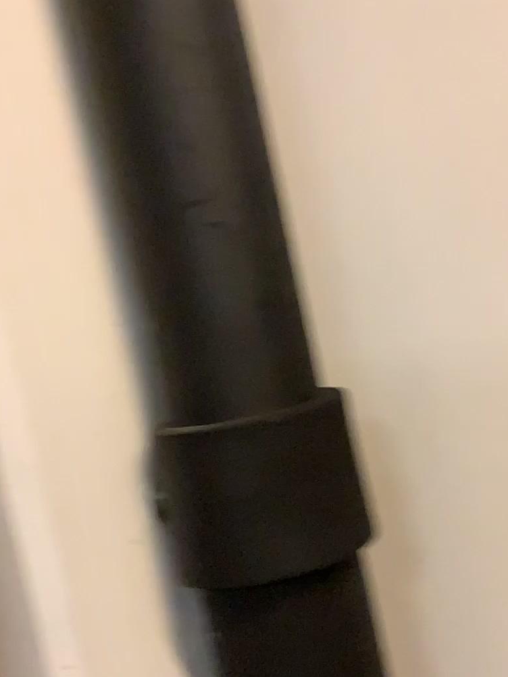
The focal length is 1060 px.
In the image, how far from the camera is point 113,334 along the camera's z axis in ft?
3.36

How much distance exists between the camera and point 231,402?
0.94 m

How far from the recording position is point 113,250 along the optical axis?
101cm

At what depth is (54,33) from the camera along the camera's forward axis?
3.32 ft

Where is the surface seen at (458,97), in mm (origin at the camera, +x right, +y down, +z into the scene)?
(207, -243, 1068)

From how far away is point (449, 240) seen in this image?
1.10 m

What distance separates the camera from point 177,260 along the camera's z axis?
36.6 inches

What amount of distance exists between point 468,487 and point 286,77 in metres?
0.49

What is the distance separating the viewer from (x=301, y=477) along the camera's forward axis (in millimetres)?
930

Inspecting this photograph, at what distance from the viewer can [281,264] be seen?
964 mm

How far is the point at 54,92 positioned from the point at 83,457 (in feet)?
1.13

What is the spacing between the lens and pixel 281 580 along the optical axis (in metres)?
0.94

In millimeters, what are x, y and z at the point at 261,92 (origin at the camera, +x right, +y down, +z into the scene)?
(9, -274, 1188)

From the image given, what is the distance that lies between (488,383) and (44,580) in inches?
19.8

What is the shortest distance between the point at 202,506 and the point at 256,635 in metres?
0.13

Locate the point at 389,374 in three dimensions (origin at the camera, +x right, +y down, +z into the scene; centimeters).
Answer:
(15, 4, 117)
